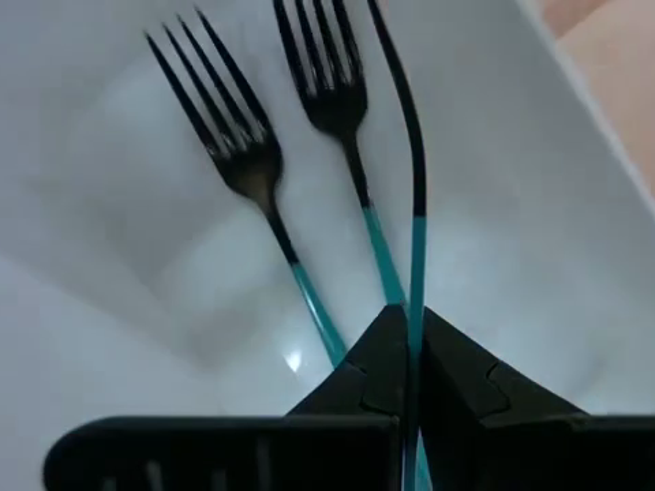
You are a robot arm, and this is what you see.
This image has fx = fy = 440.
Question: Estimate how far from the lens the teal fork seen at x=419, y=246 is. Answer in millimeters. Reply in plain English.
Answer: The teal fork seen at x=419, y=246 is at a depth of 151 millimeters.

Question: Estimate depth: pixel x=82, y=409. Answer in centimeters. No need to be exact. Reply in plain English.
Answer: The z-distance from the camera to pixel x=82, y=409 is 16 centimeters.

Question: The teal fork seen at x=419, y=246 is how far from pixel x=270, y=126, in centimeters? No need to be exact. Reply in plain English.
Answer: The real-world distance between pixel x=270, y=126 and the teal fork seen at x=419, y=246 is approximately 6 centimeters.

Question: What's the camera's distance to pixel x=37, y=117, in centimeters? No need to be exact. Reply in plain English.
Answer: Looking through the camera, pixel x=37, y=117 is about 16 centimeters away.

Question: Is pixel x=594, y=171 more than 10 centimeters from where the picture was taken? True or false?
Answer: True

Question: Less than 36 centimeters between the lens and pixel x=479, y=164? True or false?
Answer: True

